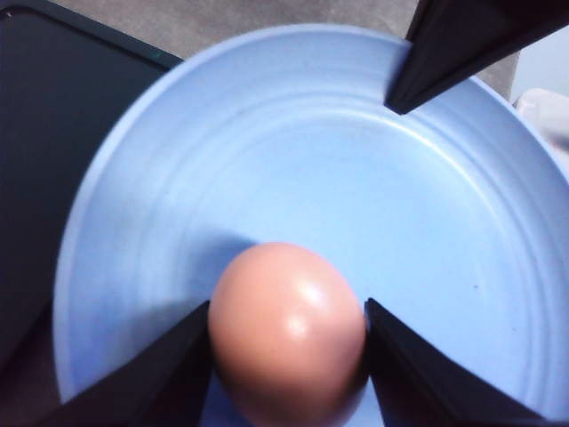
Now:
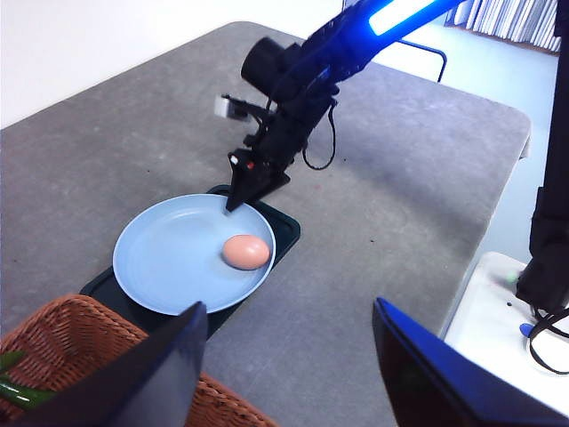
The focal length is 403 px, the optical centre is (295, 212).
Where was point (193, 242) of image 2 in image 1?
out of view
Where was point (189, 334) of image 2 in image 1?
on the gripper
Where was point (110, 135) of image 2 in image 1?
out of view
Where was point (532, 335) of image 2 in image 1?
out of view
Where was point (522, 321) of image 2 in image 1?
out of view
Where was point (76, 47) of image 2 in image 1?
out of view
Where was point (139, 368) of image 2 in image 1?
on the gripper
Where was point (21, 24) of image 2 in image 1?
out of view
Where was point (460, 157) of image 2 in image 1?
out of view
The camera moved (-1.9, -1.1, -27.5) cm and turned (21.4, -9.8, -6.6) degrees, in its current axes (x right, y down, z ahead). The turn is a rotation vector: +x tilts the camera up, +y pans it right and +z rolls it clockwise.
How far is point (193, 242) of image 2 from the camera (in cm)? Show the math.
In image 1: out of view, so can't triangulate
Depth by eye ≈ 55.8 cm
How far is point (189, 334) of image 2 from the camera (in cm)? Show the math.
In image 1: it moves with the camera, so can't triangulate
Depth by eye ≈ 10.4 cm
